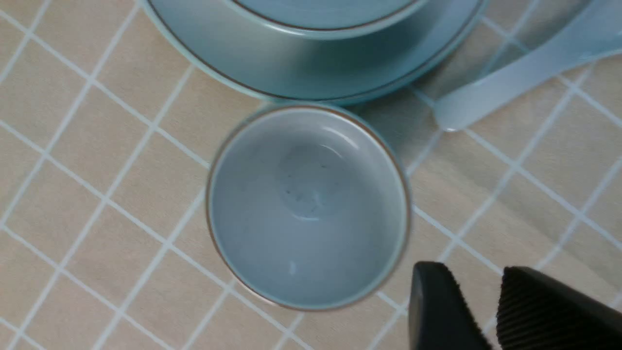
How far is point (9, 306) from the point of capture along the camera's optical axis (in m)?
0.242

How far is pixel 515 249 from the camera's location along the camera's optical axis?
0.222 m

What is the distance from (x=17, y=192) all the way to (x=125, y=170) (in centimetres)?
6.1

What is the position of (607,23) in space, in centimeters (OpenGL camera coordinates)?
(13.8, 7.4, -20.6)

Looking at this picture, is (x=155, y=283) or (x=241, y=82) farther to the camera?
(x=155, y=283)

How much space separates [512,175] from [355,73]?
0.093 metres

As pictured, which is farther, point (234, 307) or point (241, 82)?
point (234, 307)

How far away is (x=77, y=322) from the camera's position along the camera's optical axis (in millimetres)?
241

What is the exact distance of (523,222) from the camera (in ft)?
0.722

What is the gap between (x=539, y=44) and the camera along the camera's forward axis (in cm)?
21.0

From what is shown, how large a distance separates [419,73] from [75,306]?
217 mm

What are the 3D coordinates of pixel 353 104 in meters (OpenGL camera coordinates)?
(0.020, 0.037, -0.212)

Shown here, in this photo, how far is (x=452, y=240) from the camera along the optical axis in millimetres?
223

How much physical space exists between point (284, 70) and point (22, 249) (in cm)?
17.1

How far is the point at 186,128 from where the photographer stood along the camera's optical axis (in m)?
0.225

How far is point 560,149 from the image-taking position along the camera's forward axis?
0.707ft

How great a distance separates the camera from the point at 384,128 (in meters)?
0.219

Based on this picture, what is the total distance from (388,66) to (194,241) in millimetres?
132

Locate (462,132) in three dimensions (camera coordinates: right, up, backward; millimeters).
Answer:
(74, 24, -217)

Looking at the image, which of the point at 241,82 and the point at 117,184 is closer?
the point at 241,82

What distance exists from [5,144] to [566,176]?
28.7 centimetres
